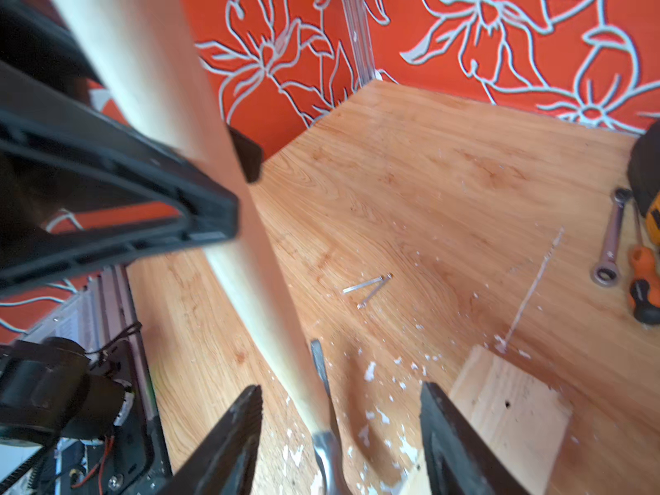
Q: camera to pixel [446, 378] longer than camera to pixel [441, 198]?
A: No.
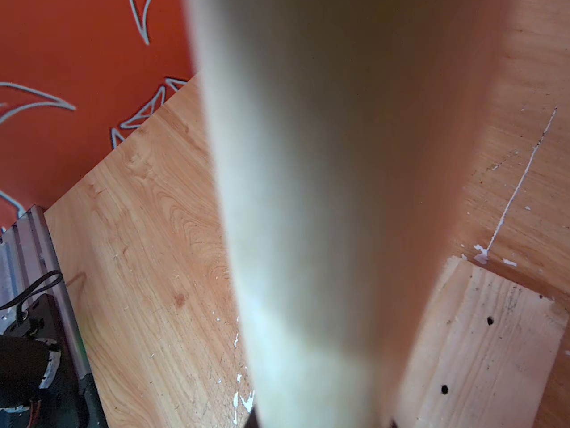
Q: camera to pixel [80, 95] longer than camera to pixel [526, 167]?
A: Yes.
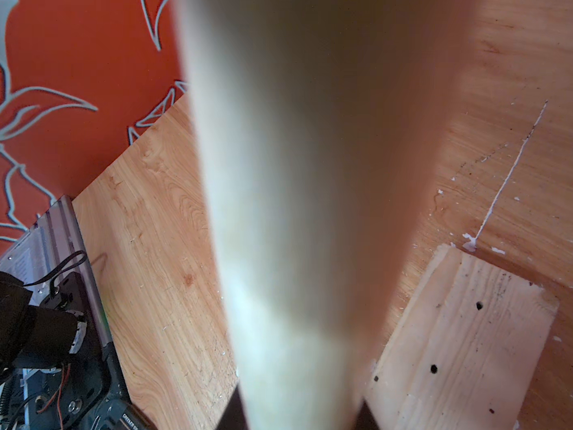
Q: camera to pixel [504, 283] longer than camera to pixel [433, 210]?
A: No.
